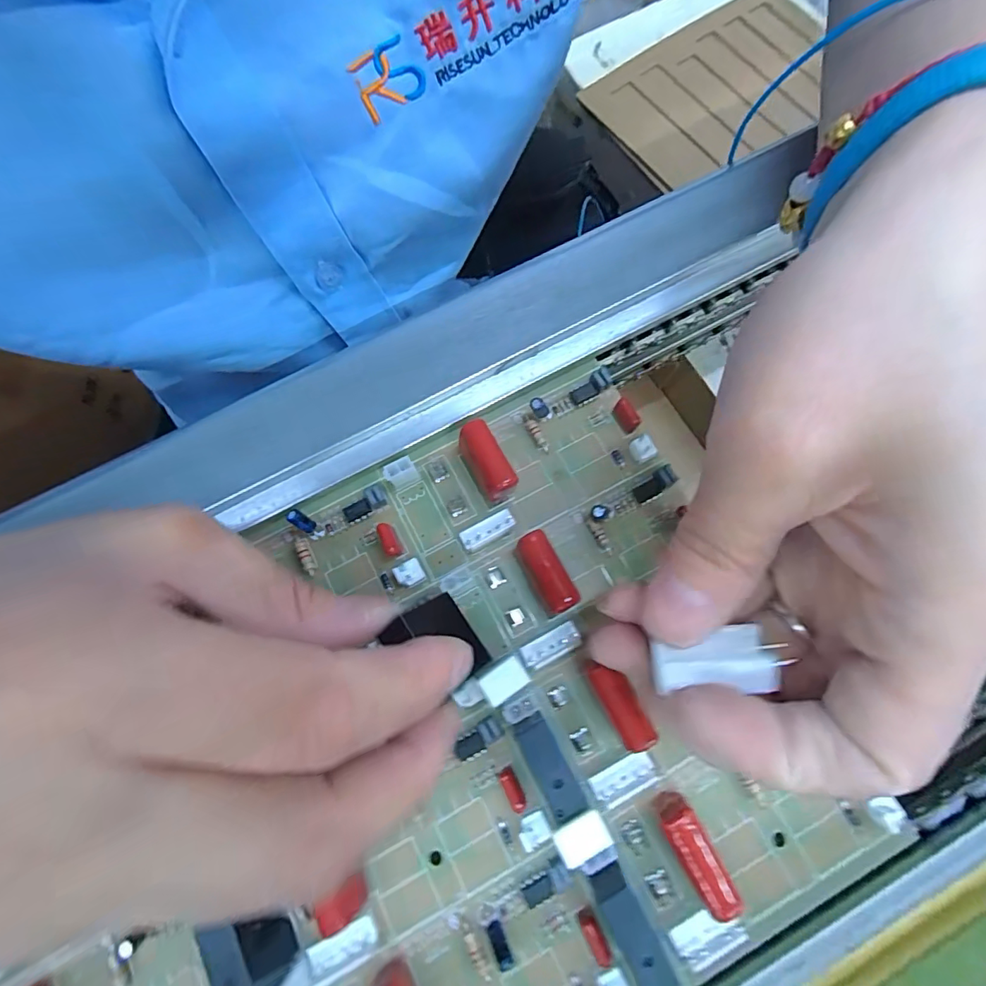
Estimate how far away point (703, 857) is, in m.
0.139
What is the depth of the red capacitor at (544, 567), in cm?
17.1
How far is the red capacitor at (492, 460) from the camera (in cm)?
18.2
